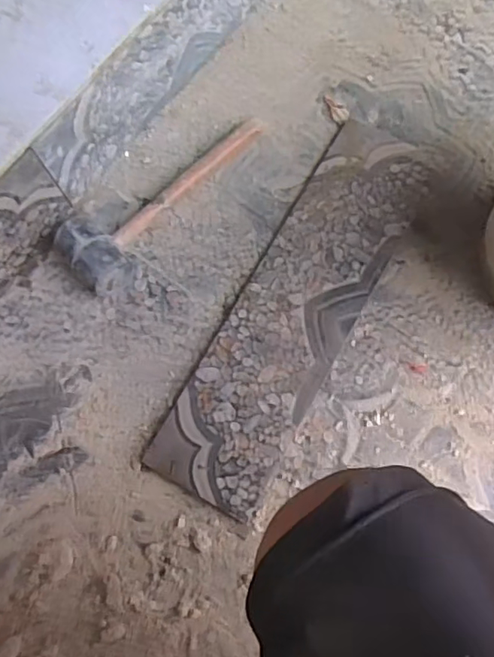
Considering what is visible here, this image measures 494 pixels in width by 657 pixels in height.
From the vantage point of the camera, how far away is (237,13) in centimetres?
73.1

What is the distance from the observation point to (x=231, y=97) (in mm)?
732

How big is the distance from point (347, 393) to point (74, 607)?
37.1cm

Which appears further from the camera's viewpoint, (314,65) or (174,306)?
(314,65)

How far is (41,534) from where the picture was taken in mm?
600

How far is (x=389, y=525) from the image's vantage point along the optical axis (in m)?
0.249

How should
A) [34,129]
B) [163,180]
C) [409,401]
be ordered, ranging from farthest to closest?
[163,180]
[409,401]
[34,129]

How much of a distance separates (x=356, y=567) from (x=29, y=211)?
0.542 metres

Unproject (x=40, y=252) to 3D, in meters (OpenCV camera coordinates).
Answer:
(-0.256, -0.094, 0.690)

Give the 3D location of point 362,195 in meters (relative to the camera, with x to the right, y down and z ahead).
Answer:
(0.142, -0.164, 0.682)

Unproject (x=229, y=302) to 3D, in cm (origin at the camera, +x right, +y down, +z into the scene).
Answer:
(-2.1, -3.1, 66.6)

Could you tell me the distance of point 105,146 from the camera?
0.674 m

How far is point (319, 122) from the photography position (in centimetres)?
72.3

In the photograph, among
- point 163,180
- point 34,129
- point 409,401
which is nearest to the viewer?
point 34,129

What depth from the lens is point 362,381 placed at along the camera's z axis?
63.8cm

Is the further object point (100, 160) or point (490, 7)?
point (490, 7)

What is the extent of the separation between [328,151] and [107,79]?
0.908 feet

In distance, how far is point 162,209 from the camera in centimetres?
68.8

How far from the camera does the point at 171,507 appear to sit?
1.984 ft

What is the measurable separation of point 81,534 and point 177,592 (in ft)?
0.391

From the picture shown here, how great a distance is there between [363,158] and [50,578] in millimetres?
603

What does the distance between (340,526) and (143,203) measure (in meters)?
0.533

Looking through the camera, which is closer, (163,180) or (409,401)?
(409,401)
